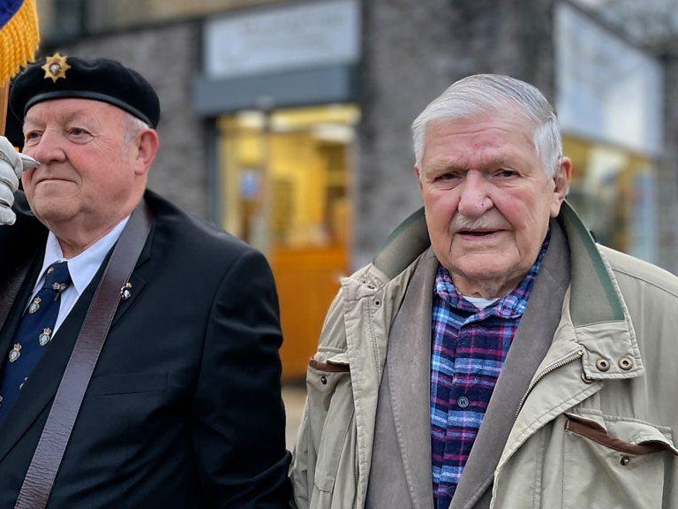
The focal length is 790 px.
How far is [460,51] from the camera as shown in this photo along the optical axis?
691 cm

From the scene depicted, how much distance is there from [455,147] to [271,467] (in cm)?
95

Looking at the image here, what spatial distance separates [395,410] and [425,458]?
0.12 metres

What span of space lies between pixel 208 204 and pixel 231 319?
652cm

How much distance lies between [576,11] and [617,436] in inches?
268

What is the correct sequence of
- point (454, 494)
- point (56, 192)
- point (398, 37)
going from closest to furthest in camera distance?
point (454, 494), point (56, 192), point (398, 37)

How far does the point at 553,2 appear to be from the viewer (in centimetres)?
705

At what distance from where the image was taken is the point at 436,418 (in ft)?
5.86

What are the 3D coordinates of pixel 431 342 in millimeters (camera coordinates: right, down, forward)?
(215, 205, 1858)

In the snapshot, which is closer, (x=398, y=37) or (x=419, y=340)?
(x=419, y=340)

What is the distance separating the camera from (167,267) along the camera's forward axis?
2076mm

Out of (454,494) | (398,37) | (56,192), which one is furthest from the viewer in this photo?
(398,37)

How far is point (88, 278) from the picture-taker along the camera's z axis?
206 cm

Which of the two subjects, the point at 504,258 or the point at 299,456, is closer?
the point at 504,258

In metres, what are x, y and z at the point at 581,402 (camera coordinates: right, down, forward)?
(0.48, 0.29, 1.60)

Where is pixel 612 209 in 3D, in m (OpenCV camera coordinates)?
(3.28, -0.54, 9.66)

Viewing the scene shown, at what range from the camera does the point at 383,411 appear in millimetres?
1821

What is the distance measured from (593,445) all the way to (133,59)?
8.36m

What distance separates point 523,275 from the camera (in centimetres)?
181

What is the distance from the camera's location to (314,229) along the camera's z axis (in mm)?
8006

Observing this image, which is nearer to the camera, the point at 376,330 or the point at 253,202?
the point at 376,330

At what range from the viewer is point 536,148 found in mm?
1721

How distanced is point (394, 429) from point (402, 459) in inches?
2.7
